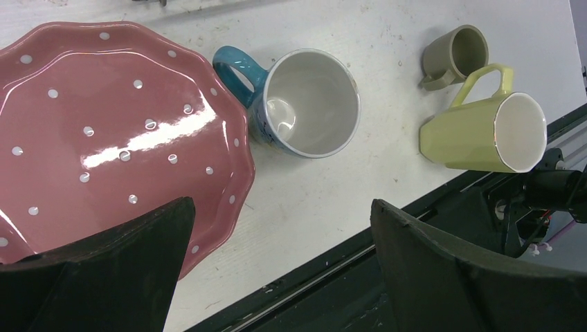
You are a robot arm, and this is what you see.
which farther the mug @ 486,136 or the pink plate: mug
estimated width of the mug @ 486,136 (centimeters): 11.5
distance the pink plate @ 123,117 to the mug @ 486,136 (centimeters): 33.2
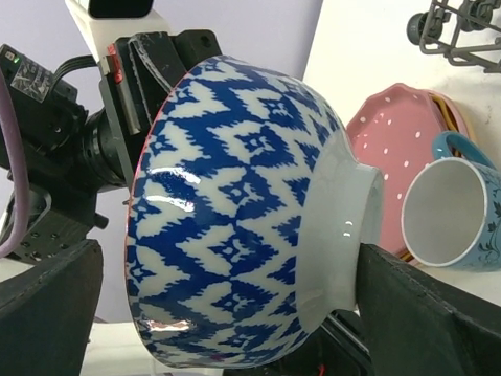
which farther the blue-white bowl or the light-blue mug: light-blue mug
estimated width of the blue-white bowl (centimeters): 7.0
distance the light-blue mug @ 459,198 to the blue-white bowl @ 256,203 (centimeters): 30.0
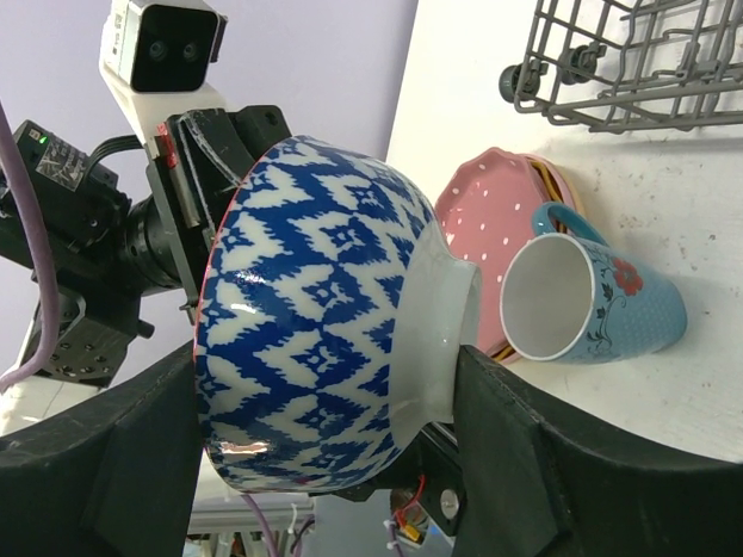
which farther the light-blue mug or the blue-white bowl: light-blue mug
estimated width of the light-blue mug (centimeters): 10.1
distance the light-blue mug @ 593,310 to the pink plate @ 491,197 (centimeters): 21.0
